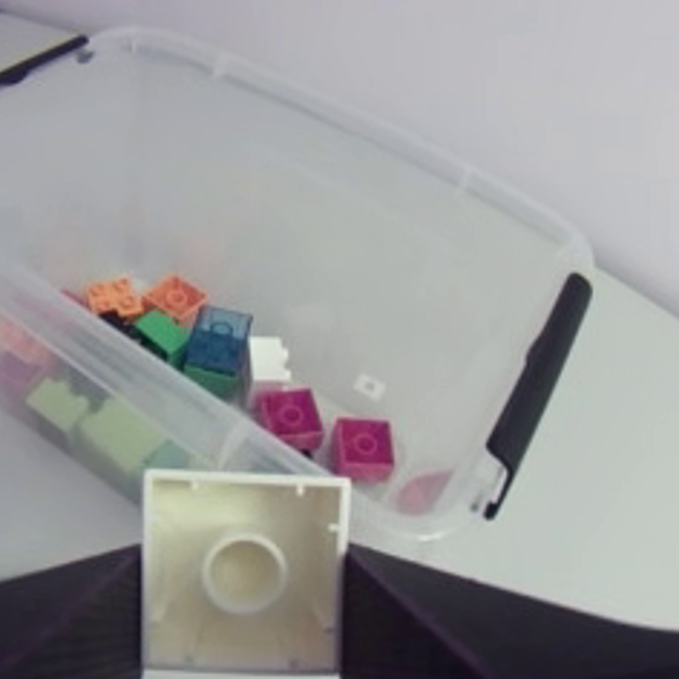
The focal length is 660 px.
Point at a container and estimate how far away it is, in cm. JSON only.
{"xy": [139, 162], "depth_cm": 38.0}
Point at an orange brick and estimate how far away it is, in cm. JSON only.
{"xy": [176, 294], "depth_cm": 41.8}
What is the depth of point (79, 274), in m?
0.405
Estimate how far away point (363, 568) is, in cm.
9.0
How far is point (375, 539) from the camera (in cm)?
17.0
